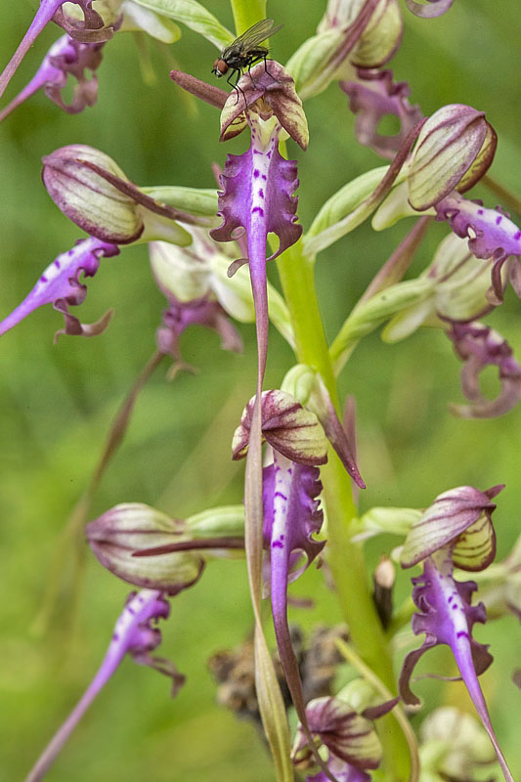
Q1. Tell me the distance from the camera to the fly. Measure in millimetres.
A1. The camera is 139 mm from the fly.

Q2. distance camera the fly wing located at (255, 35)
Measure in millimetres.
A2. That's 138 mm.

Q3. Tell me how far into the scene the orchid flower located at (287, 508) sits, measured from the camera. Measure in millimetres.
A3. Estimated at 135 mm.

